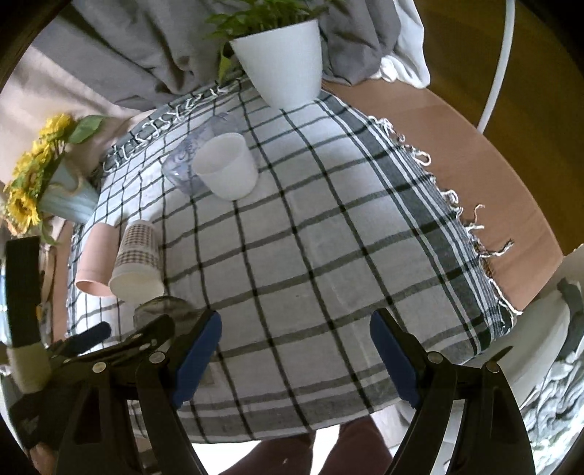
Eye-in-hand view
**Question:** Need depth of point (333,364) from the camera. Answer in m. No need to be exact.
**Answer:** 0.18 meters.

**Question:** In the actual world, the white plant pot seen at (283,62) is how far from point (231,424), in m? No need to be exact.
**Answer:** 0.46 meters.

**Question:** Could you check which is nearer to the camera, the white plant pot seen at (283,62) or point (353,388)?
**Answer:** Point (353,388).

**Question:** Please report the distance between the lens and point (346,106). Answer in m. No need to be exact.
**Answer:** 0.30 meters.

**Question:** how far point (346,106) from point (333,364)
Answer in m. No need to be exact.
**Answer:** 0.35 meters.

